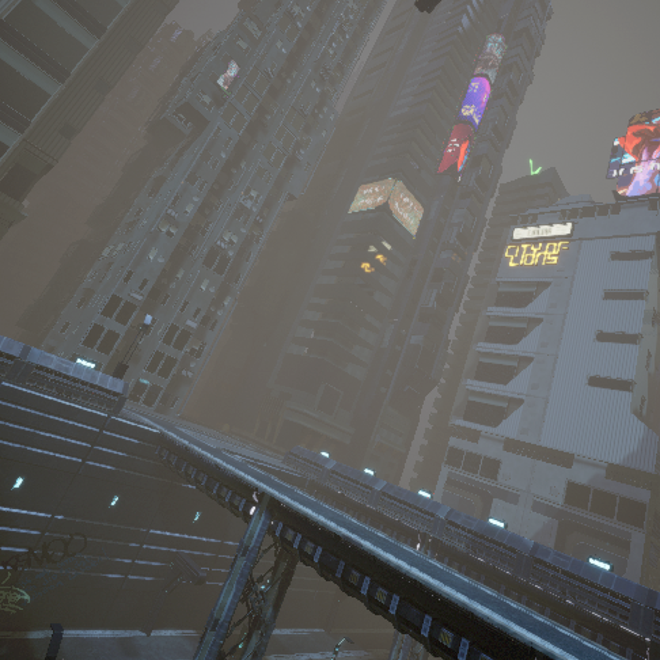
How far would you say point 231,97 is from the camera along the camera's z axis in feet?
156

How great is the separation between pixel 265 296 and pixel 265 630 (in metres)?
49.8

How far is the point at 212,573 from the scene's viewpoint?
34.7 meters

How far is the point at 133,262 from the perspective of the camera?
4271cm

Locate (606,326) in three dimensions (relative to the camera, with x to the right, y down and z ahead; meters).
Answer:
(35.15, -0.45, 52.26)

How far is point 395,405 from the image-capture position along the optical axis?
66.1 m

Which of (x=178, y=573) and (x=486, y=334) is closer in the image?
(x=178, y=573)

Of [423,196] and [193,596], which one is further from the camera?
[423,196]

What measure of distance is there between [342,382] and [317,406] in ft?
19.0

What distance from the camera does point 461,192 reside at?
242 feet

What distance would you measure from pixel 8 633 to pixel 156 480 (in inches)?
387

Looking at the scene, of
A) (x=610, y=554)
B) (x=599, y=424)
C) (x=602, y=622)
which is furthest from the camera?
(x=599, y=424)

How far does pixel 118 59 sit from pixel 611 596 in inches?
2363

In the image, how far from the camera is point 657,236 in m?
53.4

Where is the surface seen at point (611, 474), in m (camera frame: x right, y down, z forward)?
(32.04, 16.34, 47.77)

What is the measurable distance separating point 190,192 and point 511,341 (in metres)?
46.4

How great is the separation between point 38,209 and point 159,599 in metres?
74.6

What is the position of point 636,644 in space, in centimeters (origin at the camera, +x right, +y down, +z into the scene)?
(1509, 1539, 2115)

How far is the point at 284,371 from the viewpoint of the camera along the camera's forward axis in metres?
65.0

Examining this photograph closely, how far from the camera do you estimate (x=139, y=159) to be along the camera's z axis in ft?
190

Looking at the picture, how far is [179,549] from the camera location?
108 feet

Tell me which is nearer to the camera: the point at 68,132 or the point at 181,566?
the point at 181,566

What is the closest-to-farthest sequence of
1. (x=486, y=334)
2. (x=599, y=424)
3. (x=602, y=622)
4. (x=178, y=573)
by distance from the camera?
1. (x=602, y=622)
2. (x=178, y=573)
3. (x=599, y=424)
4. (x=486, y=334)
